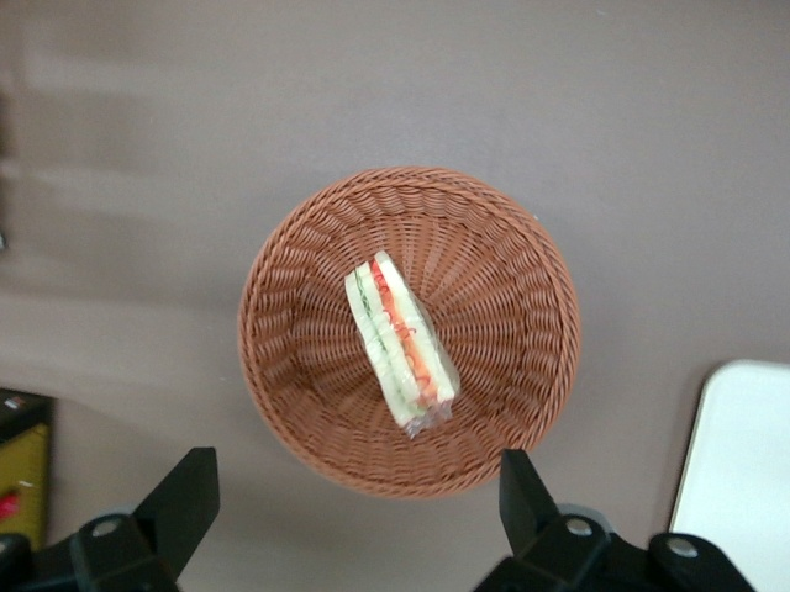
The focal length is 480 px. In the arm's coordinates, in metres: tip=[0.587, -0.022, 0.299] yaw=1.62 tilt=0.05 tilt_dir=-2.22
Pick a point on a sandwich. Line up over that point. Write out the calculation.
Sandwich: pixel (401, 347)
Where the gripper would land: (392, 334)
Offset right in the picture ≈ 0.008 m
Offset up in the picture ≈ -0.008 m
Picture right, in the arm's axes = (cos(yaw), sin(yaw)) = (cos(1.62), sin(1.62)) = (-0.049, 0.999)
Picture up, in the arm's axes = (-sin(yaw), cos(yaw)) = (-0.999, -0.049)
Move = offset right * picture right + offset up * picture up = 0.008 * (-0.049, 0.999) + (-0.008) * (-0.999, -0.049) = (0.008, 0.008) m
Goal = tip + move = (0.587, -0.022) + (0.008, 0.008) = (0.595, -0.014) m
Length of the move = sqrt(0.008^2 + 0.008^2) = 0.011 m
Lined up already (within 0.02 m)? 0.011 < 0.02, so yes
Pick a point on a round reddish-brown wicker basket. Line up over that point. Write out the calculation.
Round reddish-brown wicker basket: pixel (519, 258)
Where the gripper would land: (392, 334)
Offset right in the picture ≈ 0.109 m
Offset up in the picture ≈ 0.055 m
Picture right, in the arm's axes = (cos(yaw), sin(yaw)) = (cos(1.62), sin(1.62)) = (-0.049, 0.999)
Picture up, in the arm's axes = (-sin(yaw), cos(yaw)) = (-0.999, -0.049)
Move = offset right * picture right + offset up * picture up = 0.109 * (-0.049, 0.999) + 0.055 * (-0.999, -0.049) = (-0.060, 0.106) m
Goal = tip + move = (0.587, -0.022) + (-0.060, 0.106) = (0.527, 0.084) m
Length of the move = sqrt((-0.060)^2 + 0.106^2) = 0.122 m
Lined up already (within 0.02 m)? 0.122 >= 0.02, so no
